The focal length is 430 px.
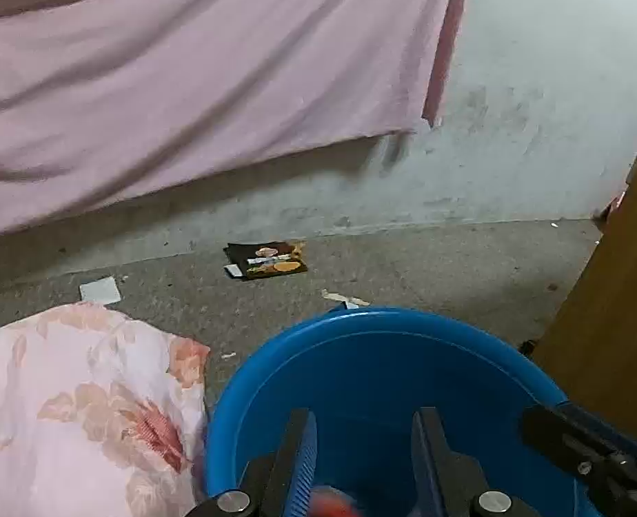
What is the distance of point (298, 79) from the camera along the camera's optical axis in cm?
91.2

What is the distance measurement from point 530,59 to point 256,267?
1174 mm

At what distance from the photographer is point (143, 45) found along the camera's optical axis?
73.6 cm

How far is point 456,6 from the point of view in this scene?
3.049 ft

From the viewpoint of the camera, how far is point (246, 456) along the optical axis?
251 millimetres

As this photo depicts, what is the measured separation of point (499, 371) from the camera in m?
0.316

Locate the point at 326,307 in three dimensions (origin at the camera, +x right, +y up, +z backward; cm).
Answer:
(2.0, -12.3, -105.4)

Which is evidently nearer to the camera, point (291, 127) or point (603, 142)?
point (291, 127)

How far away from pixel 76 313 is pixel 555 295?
1482 millimetres

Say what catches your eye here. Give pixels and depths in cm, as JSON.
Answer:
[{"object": "blue basin", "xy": [392, 345], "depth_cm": 34.4}, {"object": "dark snack wrapper", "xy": [265, 261], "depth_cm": 115.9}]

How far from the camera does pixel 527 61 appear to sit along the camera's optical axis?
1250mm

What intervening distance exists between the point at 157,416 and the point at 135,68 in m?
0.772

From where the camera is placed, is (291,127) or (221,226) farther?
(221,226)

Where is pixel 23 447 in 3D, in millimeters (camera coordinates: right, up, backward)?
(-142, -81, -148)

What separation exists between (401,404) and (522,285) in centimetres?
115.6

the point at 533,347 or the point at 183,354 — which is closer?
the point at 183,354

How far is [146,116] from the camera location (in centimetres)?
80.0

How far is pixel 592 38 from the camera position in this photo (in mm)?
1302
